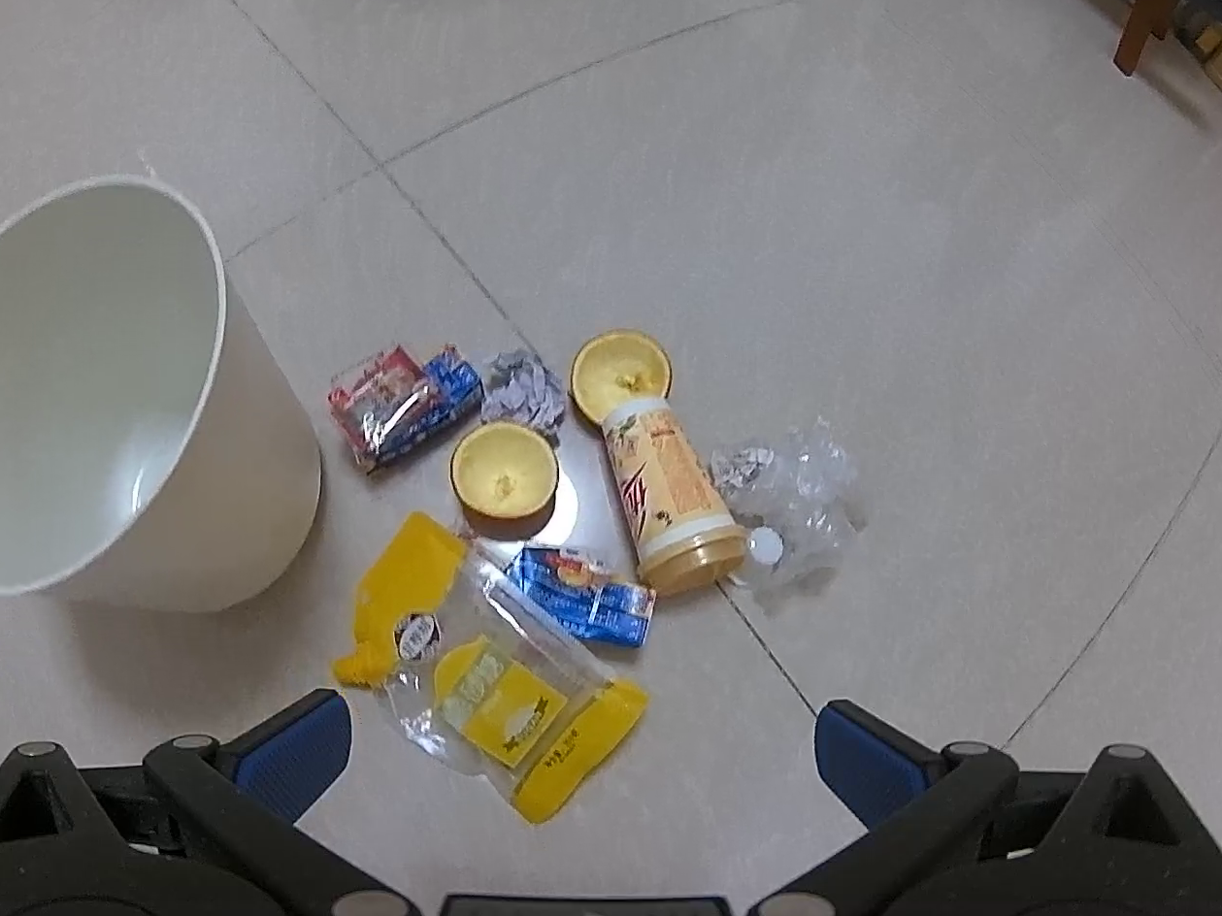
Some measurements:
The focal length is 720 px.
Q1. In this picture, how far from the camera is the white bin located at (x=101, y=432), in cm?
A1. About 46.6 centimeters.

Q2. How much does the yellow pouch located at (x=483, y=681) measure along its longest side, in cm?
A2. About 21.1 centimeters.

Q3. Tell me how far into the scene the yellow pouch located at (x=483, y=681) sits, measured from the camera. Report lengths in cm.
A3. About 47.9 centimeters.

